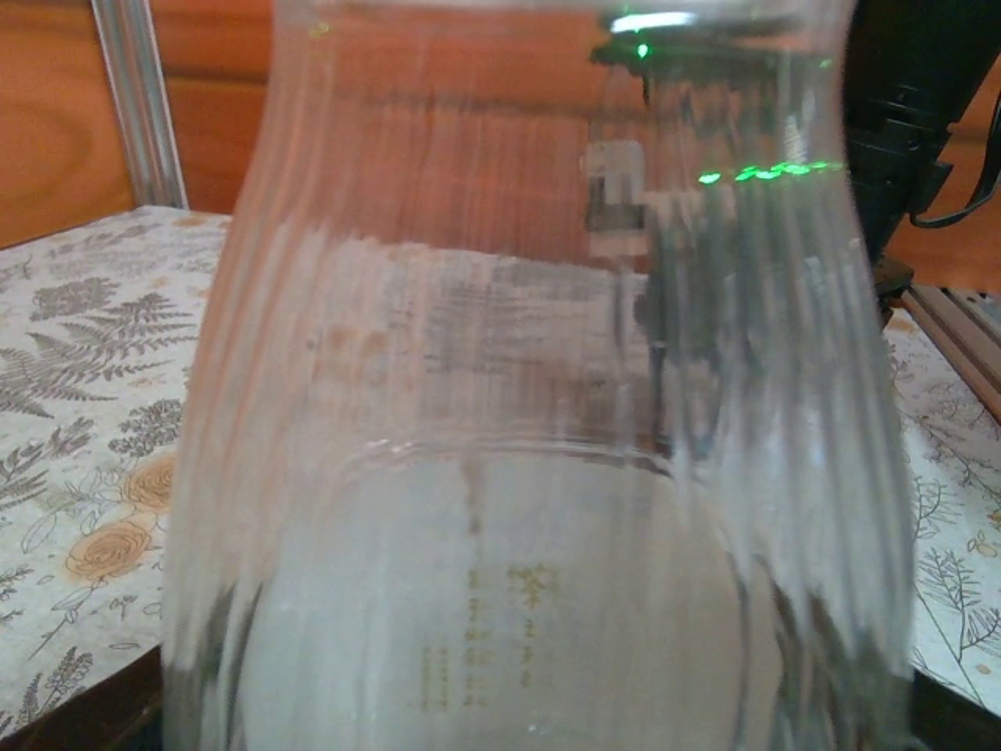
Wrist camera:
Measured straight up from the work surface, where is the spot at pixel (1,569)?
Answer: 0.0cm
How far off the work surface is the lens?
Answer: 17.5cm
